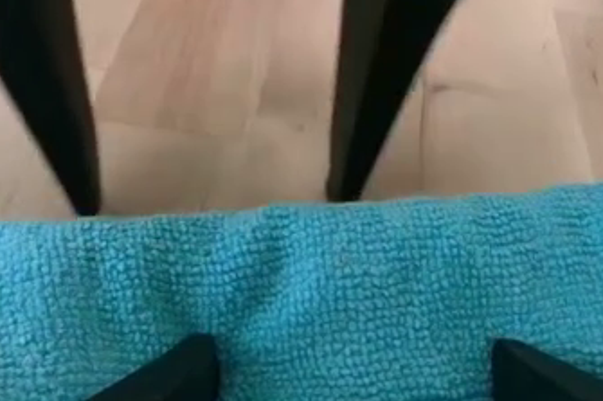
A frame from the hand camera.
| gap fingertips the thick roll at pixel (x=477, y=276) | 2.8 cm. |
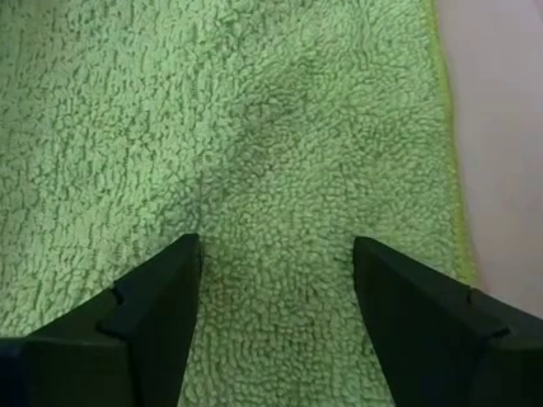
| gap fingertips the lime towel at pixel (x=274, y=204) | 1.4 cm. |
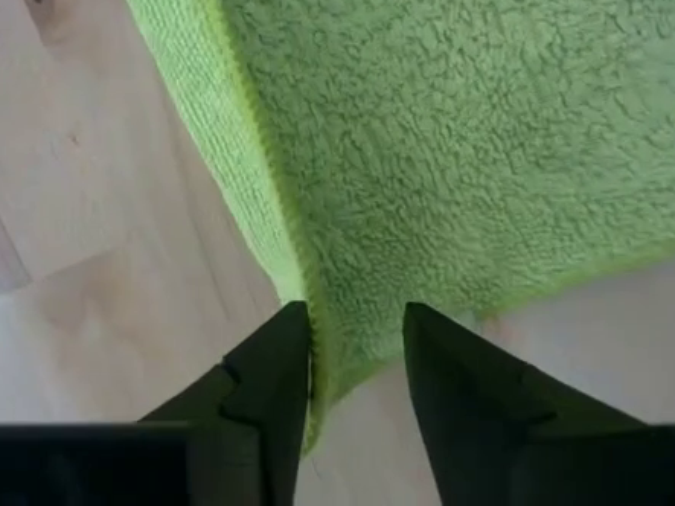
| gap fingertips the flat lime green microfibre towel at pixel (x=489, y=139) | 5.3 cm. |
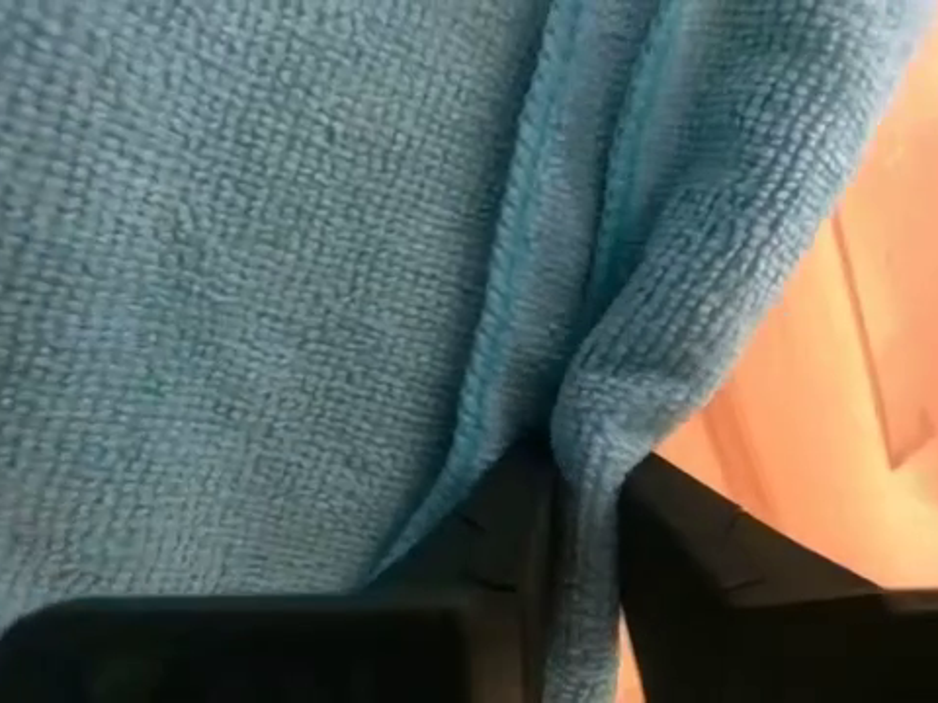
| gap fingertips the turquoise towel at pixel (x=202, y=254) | 6.9 cm. |
